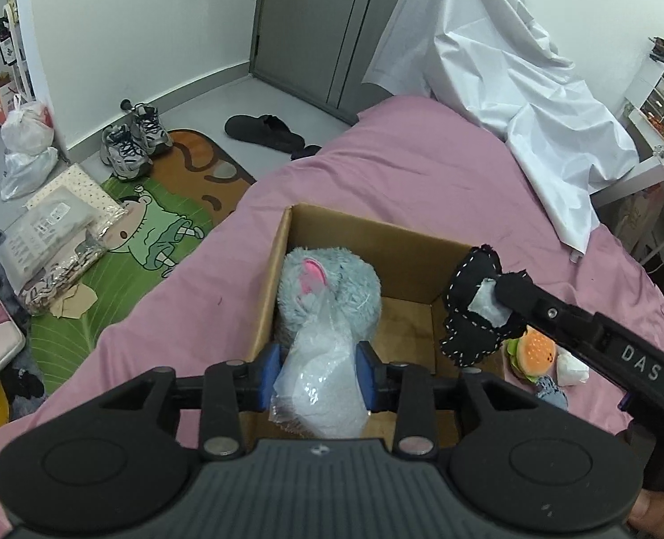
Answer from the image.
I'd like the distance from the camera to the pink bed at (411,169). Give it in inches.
~16.2 inches

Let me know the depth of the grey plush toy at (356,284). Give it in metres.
~0.224 metres

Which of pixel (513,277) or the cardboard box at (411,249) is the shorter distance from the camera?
pixel (513,277)

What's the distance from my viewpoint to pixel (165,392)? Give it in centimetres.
~7.8 centimetres

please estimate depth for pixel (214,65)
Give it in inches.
~45.4 inches

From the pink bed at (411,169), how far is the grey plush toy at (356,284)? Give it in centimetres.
~25.0 centimetres

